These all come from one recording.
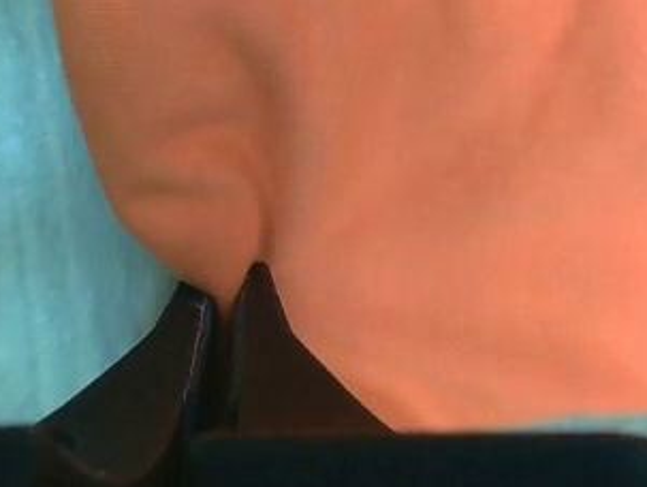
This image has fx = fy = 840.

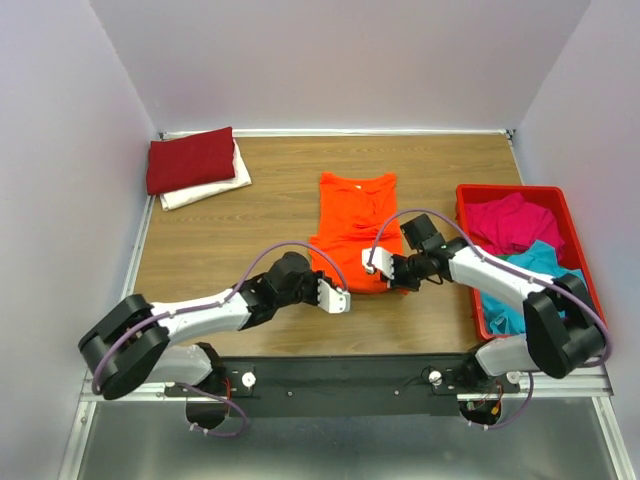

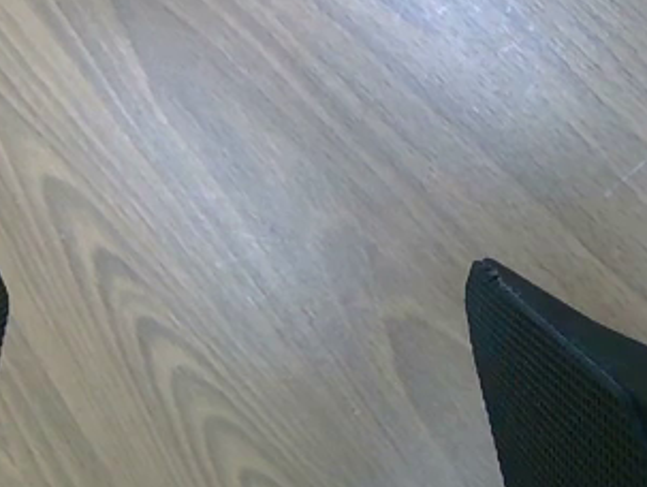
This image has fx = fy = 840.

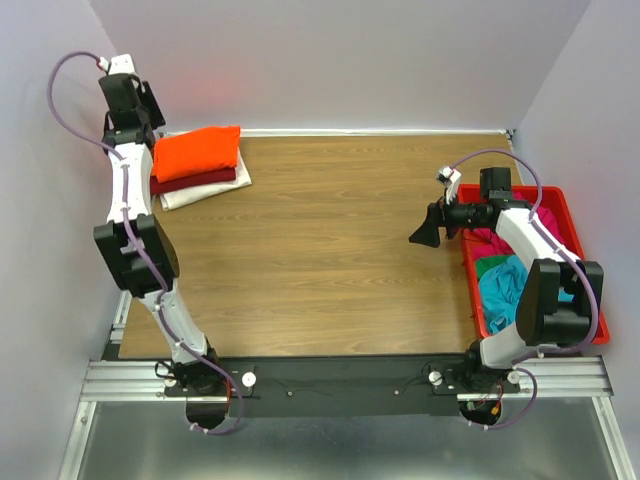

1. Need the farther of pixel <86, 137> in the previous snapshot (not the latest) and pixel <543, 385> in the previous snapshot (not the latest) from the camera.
Probably pixel <86, 137> in the previous snapshot (not the latest).
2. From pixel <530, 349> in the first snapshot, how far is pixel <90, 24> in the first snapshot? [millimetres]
The distance is about 110 millimeters.
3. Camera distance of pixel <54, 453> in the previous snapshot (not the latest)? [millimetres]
Depth: 296 millimeters.
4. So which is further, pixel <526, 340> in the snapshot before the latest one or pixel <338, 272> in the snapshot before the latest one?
Pixel <338, 272> in the snapshot before the latest one is the farther one.
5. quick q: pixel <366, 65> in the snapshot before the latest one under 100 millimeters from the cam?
Nope
